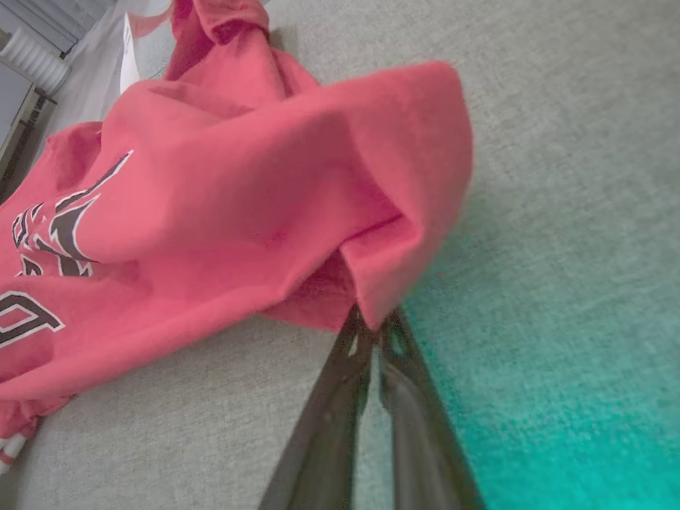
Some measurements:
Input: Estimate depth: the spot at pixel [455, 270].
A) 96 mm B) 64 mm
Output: A
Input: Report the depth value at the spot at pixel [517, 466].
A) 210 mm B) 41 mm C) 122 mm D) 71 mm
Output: D
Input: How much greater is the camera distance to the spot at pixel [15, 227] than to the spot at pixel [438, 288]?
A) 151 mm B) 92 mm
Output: A
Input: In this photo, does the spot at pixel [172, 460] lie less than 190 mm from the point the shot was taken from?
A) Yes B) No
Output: A
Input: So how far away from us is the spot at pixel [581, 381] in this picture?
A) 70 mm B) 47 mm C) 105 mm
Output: A
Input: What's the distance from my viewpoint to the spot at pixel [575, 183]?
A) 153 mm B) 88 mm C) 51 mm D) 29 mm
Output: B
